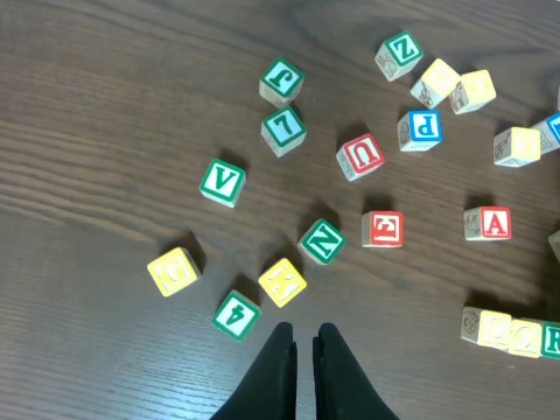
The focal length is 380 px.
<question>So how far is the point at (428, 293) from the point at (5, 214)?
a: 15.2 in
b: 9.3 in</question>
<answer>a</answer>
<question>From the viewpoint of this shot, is the point at (103, 396) under 8.1 in away?
a: Yes
b: No</question>
<answer>b</answer>
<question>how far is the point at (103, 396) from the point at (384, 155) in real life
a: 13.0 in
b: 6.1 in</question>
<answer>a</answer>
<question>In this picture, how far from the camera is the point at (265, 207)?
a: 55.3 in
b: 13.9 in
c: 27.8 in
d: 7.0 in</question>
<answer>b</answer>
<question>Determine whether the point at (384, 155) is positioned at a distance of less than 7 in from the camera.
a: No
b: Yes</question>
<answer>a</answer>
<question>How far is the point at (144, 125) from where the picture was taken?
a: 26.3 in
b: 14.1 in</question>
<answer>b</answer>
<question>If you stretched a string from the point at (144, 125) straight to the point at (130, 126), how long would it be in inches?</question>
<answer>0.5 in</answer>
<question>How far is the point at (428, 293) from where the picture was taken?
a: 6.8 in
b: 13.9 in</question>
<answer>b</answer>
